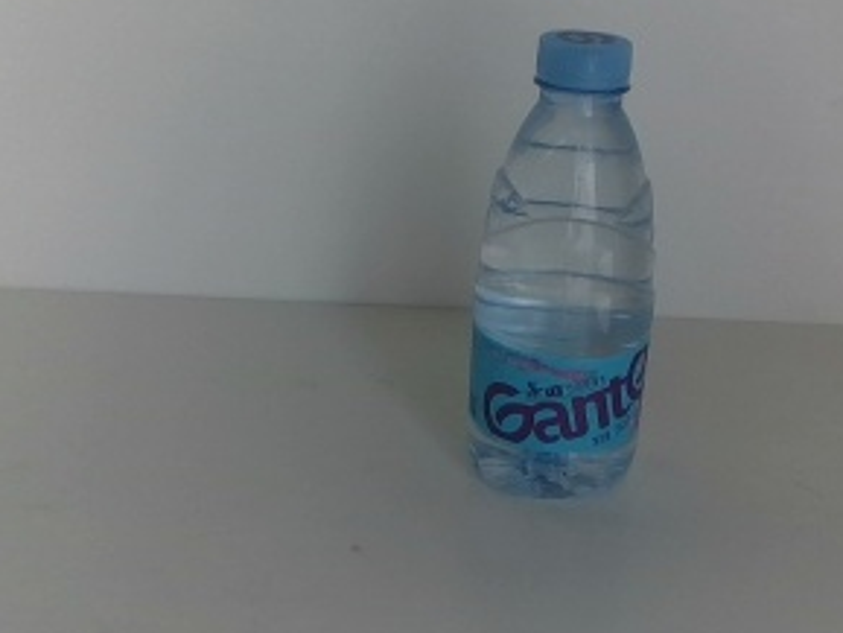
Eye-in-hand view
To pick up the bottle at column 567, row 237, how wide is it across? Tell me briefly.
=> It's about 6.3 centimetres across.
The bottle at column 567, row 237 and the blue cap at column 581, row 53: distance? Tell me briefly.
=> ~6.4 centimetres
how big is the bottle at column 567, row 237 lengthwise
Tell me briefly.
=> My estimate is 16.9 centimetres.
